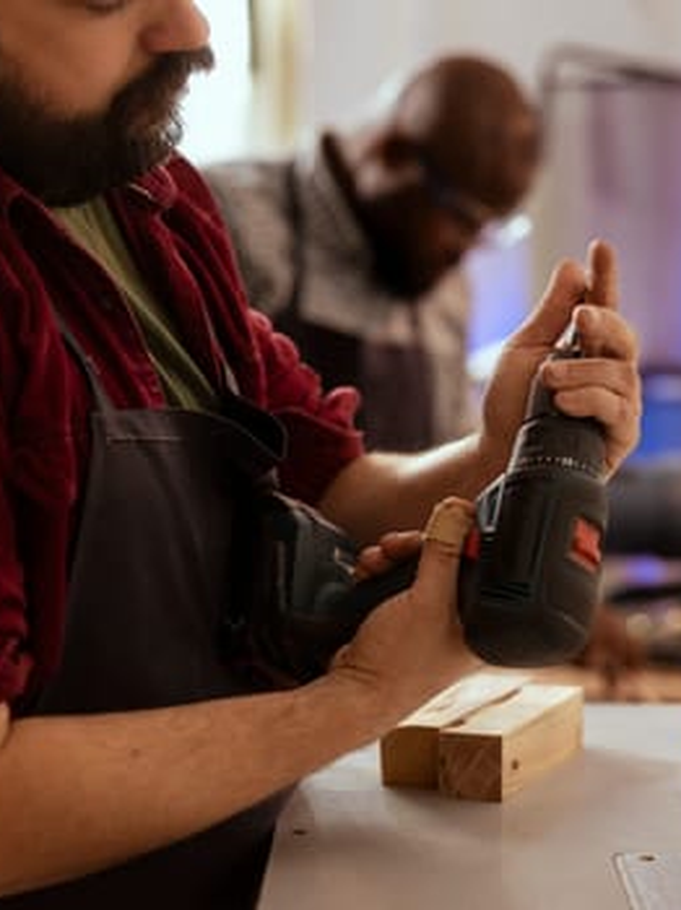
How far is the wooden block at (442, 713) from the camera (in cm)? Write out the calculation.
Endpoints: (488, 672), (389, 788)
Physical size ≈ 11.1 cm
Apparent size = sqrt((488 - 389)^2 + (788 - 672)^2) = 153 px
Focal length ≈ 1690 px
Depth = focal length * physical size / apparent size = 1690 * 11.1 / 153 = 122.6 cm
